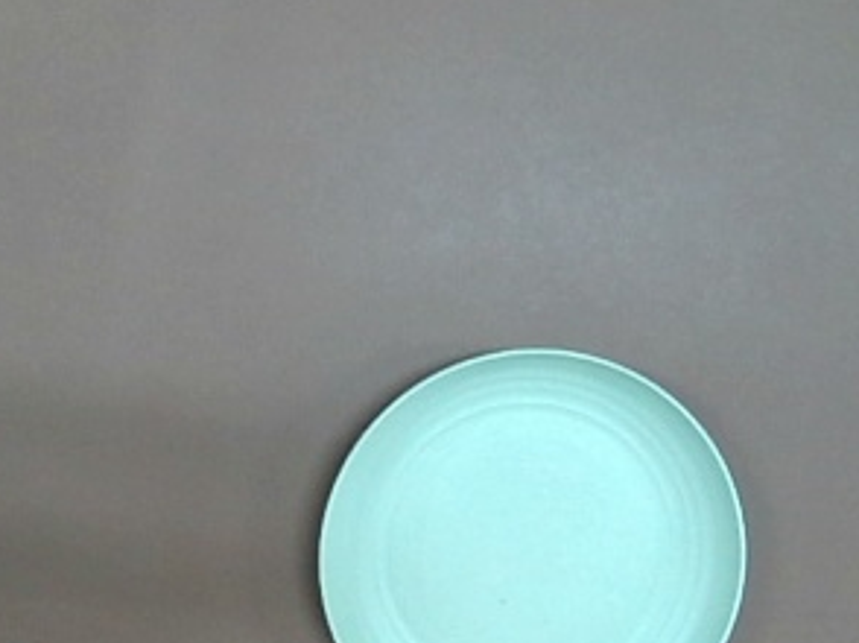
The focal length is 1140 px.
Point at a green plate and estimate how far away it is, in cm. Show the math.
Position in the image: (530, 530)
Edge pixels: (319, 558), (743, 558)
Apparent size = 743 − 319 = 424 px
Physical size ≈ 22.4 cm
Depth = focal length × physical size ÷ apparent size = 1140 × 22.4 ÷ 424 = 60.2 cm
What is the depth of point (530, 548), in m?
0.610
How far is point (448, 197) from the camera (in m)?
0.598
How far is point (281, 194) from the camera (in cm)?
59.8
